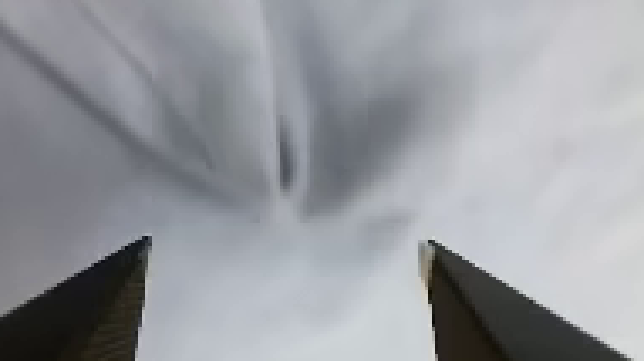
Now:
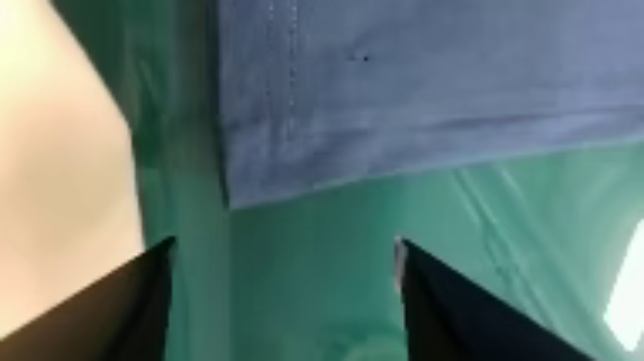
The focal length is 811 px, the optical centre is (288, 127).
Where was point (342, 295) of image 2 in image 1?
out of view
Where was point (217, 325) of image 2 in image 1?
out of view
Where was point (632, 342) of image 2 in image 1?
out of view
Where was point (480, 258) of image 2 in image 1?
out of view
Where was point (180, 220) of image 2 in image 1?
out of view
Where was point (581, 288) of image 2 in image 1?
out of view
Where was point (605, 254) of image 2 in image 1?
out of view
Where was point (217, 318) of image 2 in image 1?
out of view
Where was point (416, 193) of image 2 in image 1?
out of view
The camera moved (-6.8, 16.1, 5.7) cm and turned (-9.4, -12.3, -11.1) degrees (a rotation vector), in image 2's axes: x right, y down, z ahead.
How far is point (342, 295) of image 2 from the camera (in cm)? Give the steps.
Same point in image 1: out of view, so can't triangulate
Estimated depth ~ 28.5 cm
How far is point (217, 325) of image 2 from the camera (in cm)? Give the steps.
Same point in image 1: out of view, so can't triangulate
Estimated depth ~ 28.3 cm
